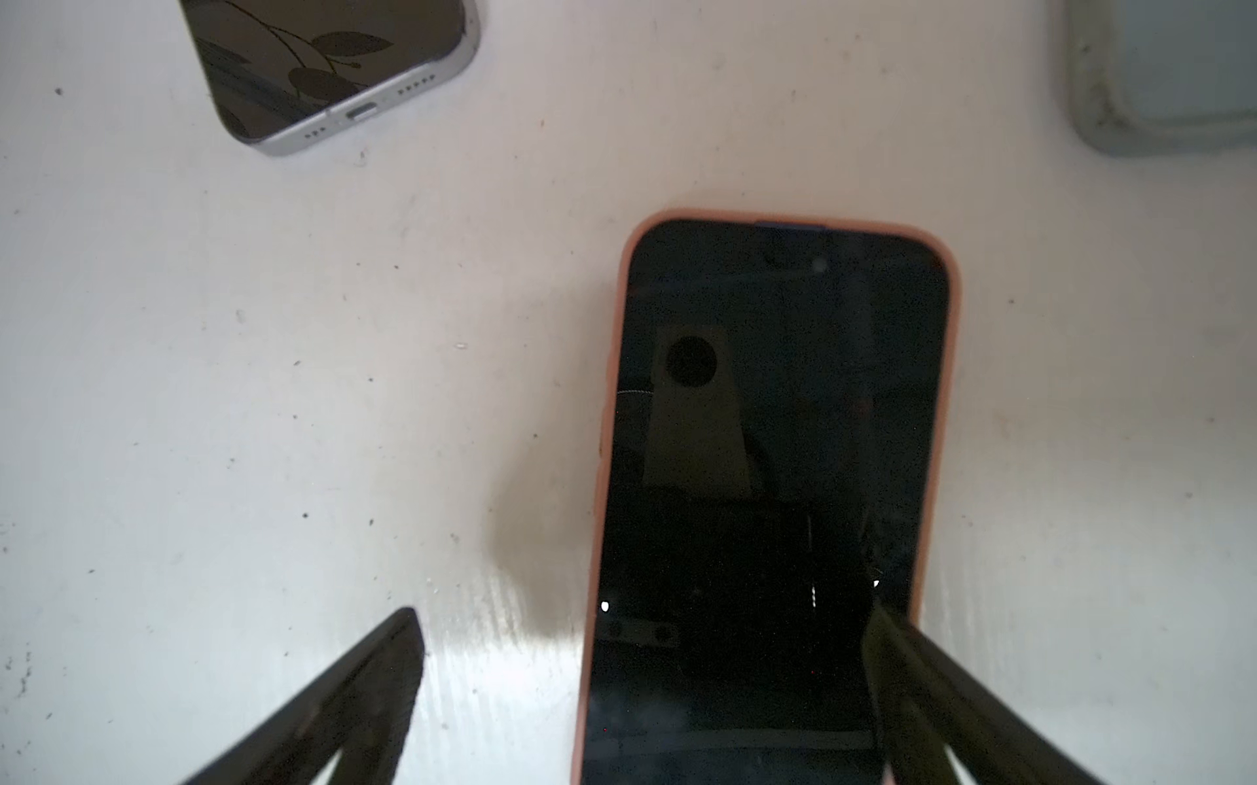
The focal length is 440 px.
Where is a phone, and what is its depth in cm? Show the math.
Position in the image: (308, 67)
Edges: (207, 77), (452, 77)
Size in pixels = 452 - 207 = 245 px
Real size ≈ 6.4 cm
Depth = focal length × real size / size in pixels = 440 × 6.4 / 245 = 11.5 cm
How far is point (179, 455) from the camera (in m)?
0.125
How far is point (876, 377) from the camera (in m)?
0.101
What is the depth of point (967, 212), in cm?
10.4
